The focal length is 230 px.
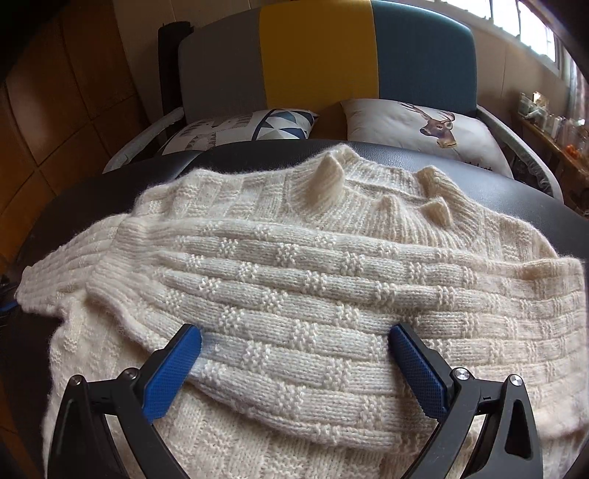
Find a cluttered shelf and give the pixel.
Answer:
(553, 127)

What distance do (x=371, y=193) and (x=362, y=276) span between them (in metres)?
0.093

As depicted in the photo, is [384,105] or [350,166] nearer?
[350,166]

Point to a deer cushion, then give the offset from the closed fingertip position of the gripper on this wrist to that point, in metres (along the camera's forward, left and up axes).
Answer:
[423,129], offset (0.314, -0.334, 0.366)

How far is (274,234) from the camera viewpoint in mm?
138

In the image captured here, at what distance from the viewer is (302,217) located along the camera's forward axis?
0.537ft

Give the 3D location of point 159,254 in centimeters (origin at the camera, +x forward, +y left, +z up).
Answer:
(14.9, 10.1, 0.2)

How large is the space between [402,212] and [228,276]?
13.2cm

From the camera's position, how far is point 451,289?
105 mm

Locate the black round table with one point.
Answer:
[491, 195]

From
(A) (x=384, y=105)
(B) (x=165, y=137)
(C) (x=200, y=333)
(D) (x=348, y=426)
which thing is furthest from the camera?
(B) (x=165, y=137)

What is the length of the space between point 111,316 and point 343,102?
785 millimetres

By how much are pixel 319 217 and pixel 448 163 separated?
0.208m

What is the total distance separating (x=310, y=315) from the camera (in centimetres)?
11.2

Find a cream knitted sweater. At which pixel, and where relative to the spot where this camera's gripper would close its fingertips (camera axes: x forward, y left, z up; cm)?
(313,295), offset (-1.1, -0.9, 1.7)

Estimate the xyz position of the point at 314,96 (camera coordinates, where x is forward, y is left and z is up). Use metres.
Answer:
(0.616, -0.070, 0.538)

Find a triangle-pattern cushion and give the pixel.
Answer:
[250, 127]

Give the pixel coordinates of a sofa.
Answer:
(320, 55)

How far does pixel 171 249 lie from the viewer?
5.91 inches

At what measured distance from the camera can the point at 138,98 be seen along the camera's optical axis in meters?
0.837

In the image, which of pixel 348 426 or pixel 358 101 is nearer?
pixel 348 426

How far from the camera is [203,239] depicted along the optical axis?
5.91 inches

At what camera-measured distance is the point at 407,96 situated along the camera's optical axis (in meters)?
0.532
